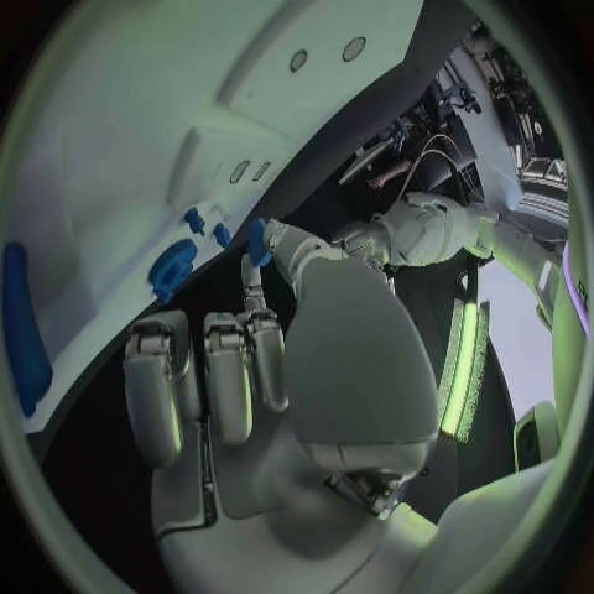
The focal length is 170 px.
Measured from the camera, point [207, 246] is twenty-four centimetres away.
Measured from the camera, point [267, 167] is sixteen centimetres away.
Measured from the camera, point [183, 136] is six centimetres away.
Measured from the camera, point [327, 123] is seventeen centimetres away.
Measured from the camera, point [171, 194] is nine centimetres away.
